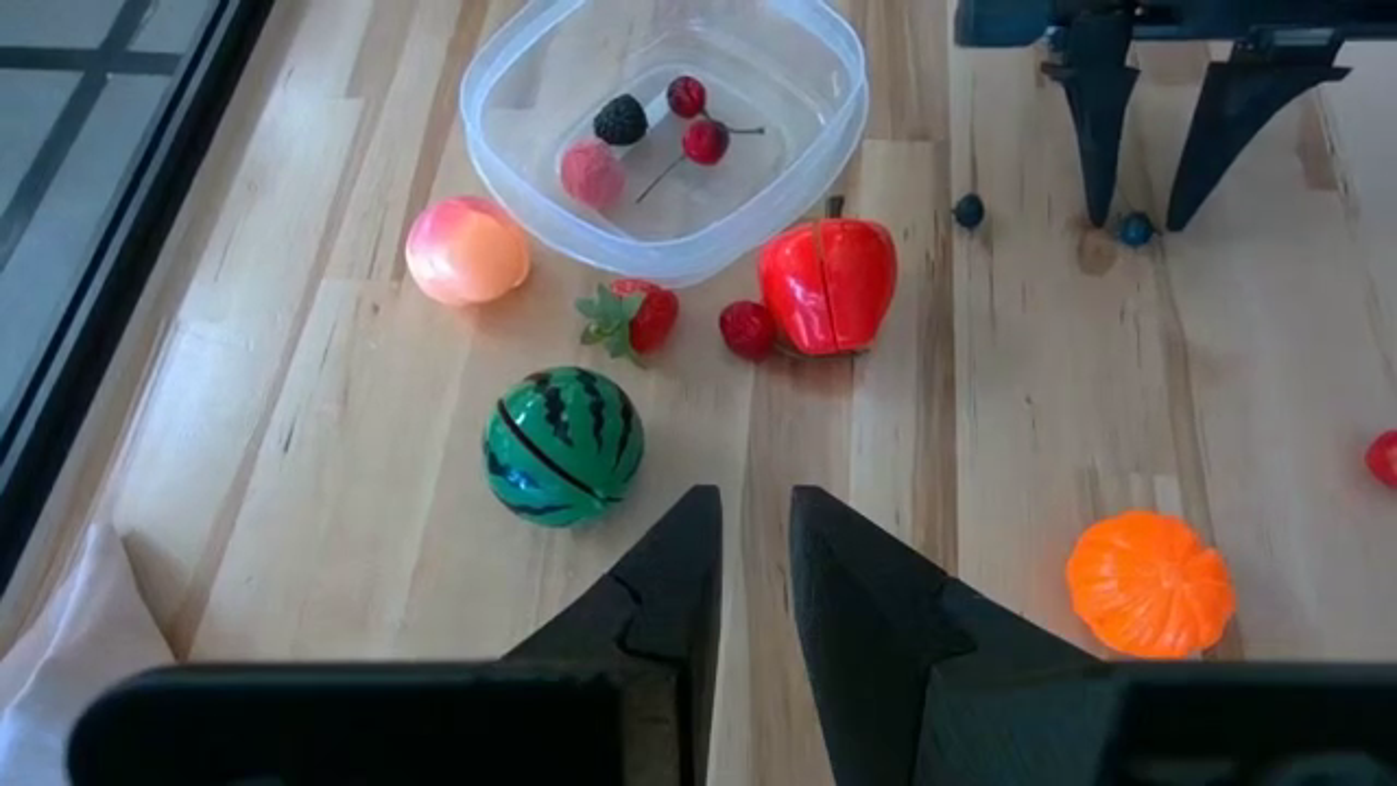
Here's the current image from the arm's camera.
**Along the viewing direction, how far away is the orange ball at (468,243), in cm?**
Around 30.9 centimetres.

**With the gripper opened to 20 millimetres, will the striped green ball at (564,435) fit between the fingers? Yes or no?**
No

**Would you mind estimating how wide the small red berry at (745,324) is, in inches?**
Something like 0.9 inches.

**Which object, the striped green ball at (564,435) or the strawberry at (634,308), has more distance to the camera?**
Farther: the strawberry

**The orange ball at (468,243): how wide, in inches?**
About 2.1 inches, judging by the image.

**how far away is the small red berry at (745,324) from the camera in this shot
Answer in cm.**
The camera is 30.6 centimetres from the small red berry at (745,324).

